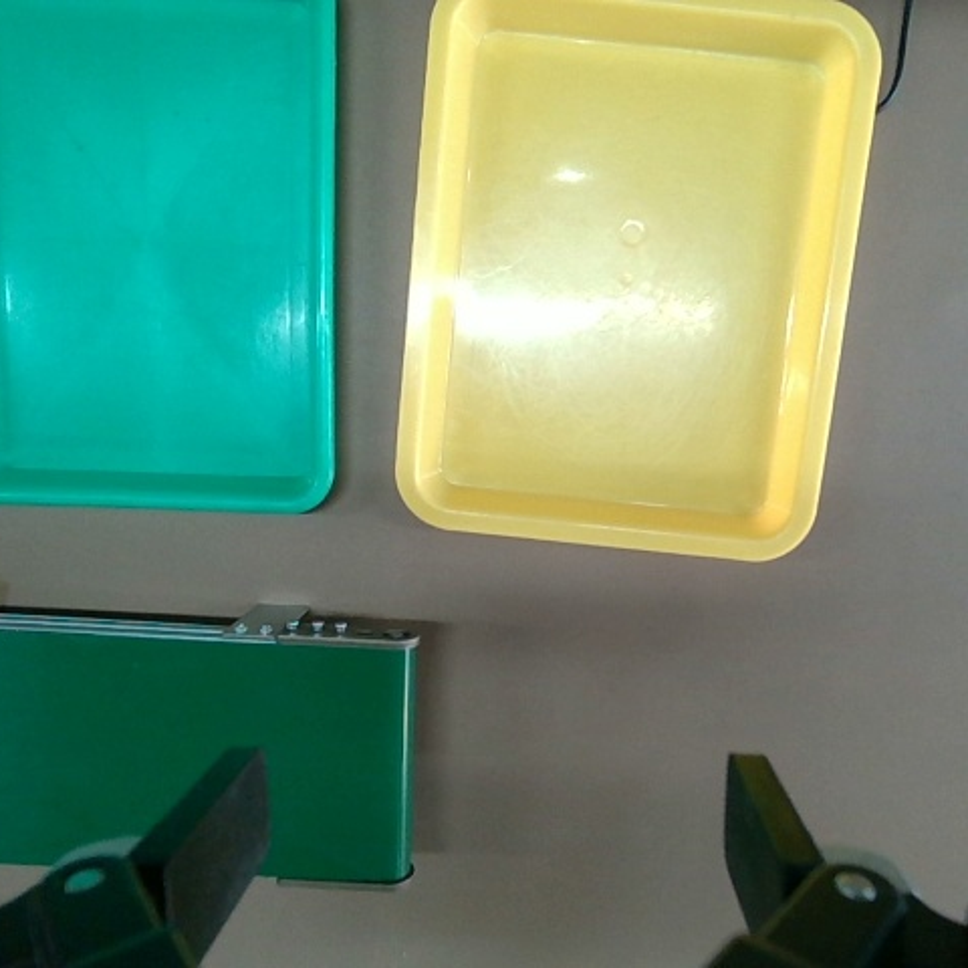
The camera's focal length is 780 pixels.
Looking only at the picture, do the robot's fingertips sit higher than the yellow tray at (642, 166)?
No.
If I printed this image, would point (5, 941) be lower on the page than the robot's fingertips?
Yes.
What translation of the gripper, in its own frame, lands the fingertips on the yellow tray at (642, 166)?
2.7 in right, 8.7 in up, 13.8 in forward.
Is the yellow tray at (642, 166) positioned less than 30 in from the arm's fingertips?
Yes.
